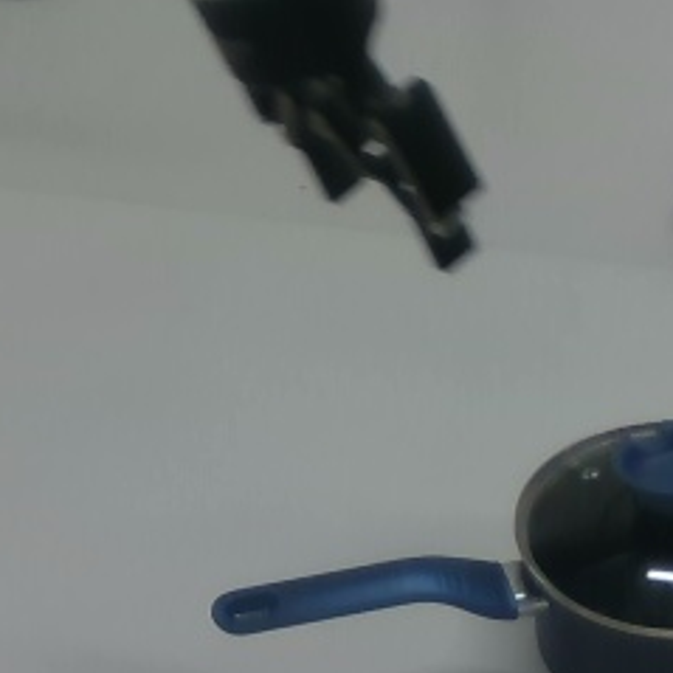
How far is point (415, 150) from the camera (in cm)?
71.1
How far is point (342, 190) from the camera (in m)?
0.847
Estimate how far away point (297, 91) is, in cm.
76.6
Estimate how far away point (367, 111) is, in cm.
72.7
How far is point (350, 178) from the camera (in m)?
0.847
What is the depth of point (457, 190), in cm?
72.9
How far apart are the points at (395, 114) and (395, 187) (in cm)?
5.0
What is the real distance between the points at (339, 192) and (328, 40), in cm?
14.9
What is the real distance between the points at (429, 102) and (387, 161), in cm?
4.5
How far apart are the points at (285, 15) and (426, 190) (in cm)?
9.5
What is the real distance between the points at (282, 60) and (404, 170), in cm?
6.9
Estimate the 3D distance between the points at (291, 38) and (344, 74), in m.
0.031
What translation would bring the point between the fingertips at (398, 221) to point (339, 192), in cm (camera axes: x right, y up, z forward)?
-2.6, 1.6, 3.1
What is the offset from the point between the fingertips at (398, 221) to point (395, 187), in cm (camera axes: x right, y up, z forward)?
-0.8, 1.1, -7.2
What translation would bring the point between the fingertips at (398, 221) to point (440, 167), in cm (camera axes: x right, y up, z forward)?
1.2, 2.0, -6.9
